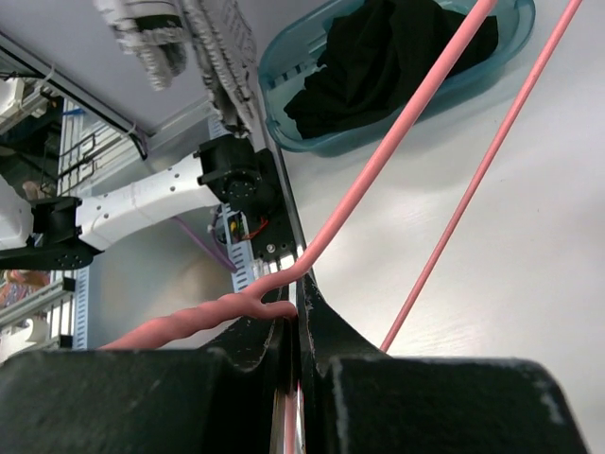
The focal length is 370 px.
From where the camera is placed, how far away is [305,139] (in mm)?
513

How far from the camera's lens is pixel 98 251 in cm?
52.9

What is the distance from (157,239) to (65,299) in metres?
0.246

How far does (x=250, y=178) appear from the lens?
0.492 meters

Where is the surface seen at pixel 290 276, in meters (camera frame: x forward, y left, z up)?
(0.096, 0.003, -0.012)

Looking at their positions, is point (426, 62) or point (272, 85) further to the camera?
point (272, 85)

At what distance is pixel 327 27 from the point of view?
1.956 feet

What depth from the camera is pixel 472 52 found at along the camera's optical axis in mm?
462

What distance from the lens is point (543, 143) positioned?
451 millimetres

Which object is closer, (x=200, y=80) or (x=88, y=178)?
(x=200, y=80)

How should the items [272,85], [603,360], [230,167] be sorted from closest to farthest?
1. [603,360]
2. [230,167]
3. [272,85]

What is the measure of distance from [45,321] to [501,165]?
2.897 ft

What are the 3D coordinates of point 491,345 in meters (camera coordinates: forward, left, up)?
(0.407, -0.209, -0.128)

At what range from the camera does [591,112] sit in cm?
43.8

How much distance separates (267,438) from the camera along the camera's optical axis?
0.203ft

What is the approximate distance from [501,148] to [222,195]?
1.215ft

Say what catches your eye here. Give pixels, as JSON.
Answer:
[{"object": "hanger", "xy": [422, 95]}]

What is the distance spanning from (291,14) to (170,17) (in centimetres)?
39.6
